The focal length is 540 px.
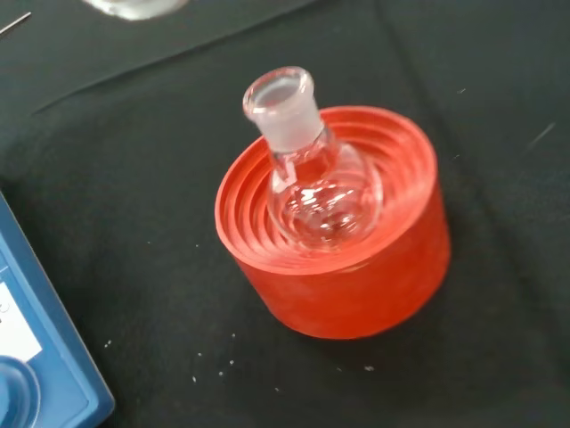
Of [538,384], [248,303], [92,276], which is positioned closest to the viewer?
[538,384]

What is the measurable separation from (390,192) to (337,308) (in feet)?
0.18

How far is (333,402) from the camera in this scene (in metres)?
0.21

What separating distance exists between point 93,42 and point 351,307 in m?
0.41

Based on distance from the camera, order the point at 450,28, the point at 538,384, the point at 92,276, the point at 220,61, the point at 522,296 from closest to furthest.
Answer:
the point at 538,384 → the point at 522,296 → the point at 92,276 → the point at 450,28 → the point at 220,61

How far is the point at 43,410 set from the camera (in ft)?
0.71

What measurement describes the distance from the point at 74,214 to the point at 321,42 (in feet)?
0.67

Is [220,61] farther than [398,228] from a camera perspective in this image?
Yes

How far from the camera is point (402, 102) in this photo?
318mm

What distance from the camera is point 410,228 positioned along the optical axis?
0.20 meters

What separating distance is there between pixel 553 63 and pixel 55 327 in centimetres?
28.4

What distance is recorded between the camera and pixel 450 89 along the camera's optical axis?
31.2 centimetres

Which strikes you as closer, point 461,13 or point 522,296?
point 522,296

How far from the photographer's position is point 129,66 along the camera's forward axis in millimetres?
454

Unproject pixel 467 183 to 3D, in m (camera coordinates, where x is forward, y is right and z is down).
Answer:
(0.265, 0.087, -0.015)

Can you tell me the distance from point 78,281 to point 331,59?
0.21m

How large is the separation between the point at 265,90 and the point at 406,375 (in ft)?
0.40

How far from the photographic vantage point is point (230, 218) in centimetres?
23.5

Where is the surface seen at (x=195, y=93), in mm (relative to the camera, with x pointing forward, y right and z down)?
(395, -67, -88)

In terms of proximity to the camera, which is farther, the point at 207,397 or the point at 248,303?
the point at 248,303

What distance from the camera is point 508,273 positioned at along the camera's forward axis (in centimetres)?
22.7

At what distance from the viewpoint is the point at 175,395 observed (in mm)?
239

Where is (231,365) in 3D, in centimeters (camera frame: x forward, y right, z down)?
(24.0, -2.5, 6.6)
